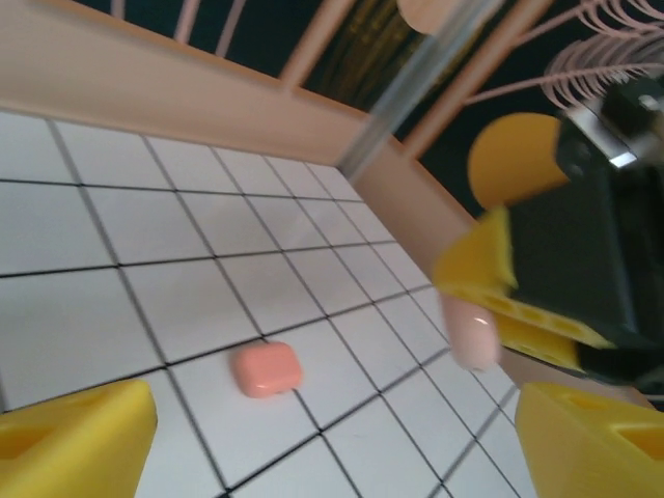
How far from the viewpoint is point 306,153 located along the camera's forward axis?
774mm

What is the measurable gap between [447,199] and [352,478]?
0.544 meters

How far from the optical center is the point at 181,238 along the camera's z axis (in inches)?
16.40

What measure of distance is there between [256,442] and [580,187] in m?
0.278

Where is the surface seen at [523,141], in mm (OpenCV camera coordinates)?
(320, -182, 675)

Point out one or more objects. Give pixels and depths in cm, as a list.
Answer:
- pale pink case [473, 333]: 16.3 cm

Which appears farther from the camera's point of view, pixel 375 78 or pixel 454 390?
pixel 375 78

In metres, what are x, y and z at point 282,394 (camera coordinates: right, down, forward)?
(-0.041, 0.125, 0.356)

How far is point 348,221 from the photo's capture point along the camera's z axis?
2.210ft

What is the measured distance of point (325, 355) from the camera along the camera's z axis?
42.3 cm

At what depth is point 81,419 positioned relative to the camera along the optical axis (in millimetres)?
68

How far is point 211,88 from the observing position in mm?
545

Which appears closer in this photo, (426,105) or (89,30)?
(89,30)

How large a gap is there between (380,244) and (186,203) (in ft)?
1.105

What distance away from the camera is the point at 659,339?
0.125m

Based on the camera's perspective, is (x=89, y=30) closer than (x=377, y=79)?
Yes

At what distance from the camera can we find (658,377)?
0.499 feet

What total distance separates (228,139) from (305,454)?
469mm
